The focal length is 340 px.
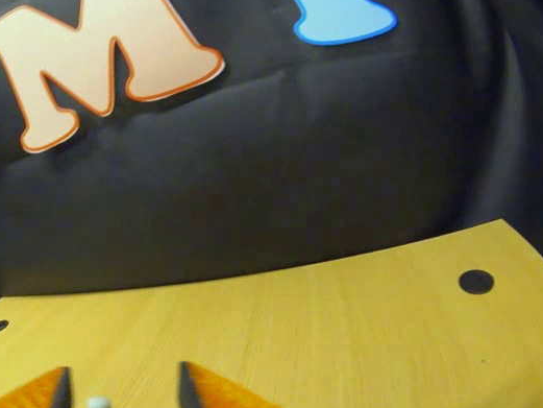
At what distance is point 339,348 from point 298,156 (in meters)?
0.295

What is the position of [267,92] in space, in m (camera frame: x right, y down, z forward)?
(0.006, -0.178, 0.462)

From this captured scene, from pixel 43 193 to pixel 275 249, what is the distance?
1.401ft

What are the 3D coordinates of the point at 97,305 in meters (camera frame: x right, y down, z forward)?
(-0.314, 0.218, 0.536)

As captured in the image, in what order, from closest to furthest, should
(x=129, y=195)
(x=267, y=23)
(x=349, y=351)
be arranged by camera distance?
(x=349, y=351) < (x=267, y=23) < (x=129, y=195)

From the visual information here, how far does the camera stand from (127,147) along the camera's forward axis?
1.578 feet

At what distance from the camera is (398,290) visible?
43.3cm

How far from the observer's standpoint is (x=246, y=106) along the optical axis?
0.469 metres

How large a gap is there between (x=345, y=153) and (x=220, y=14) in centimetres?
29.1

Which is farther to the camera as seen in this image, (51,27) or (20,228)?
(20,228)

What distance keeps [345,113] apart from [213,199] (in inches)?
10.01

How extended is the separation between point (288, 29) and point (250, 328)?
0.471 m

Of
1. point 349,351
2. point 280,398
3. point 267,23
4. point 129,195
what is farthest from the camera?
point 129,195

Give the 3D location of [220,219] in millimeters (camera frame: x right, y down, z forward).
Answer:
(-81, 28, 528)

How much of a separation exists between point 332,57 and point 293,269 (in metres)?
0.371

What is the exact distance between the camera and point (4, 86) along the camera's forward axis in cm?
41.5

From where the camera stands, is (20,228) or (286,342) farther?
(20,228)

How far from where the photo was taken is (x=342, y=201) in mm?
519

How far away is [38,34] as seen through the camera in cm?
39.6

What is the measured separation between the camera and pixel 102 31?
41.5 cm

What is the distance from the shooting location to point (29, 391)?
83 mm

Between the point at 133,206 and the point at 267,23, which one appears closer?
the point at 267,23

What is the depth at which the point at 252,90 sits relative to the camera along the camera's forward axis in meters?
0.461
